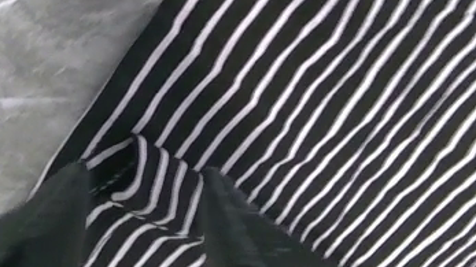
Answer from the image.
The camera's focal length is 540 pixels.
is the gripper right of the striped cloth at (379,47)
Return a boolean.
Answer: False
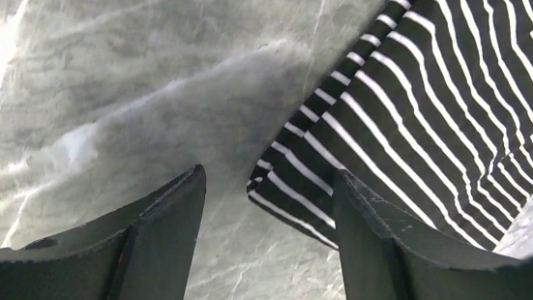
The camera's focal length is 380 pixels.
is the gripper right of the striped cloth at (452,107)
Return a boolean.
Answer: False
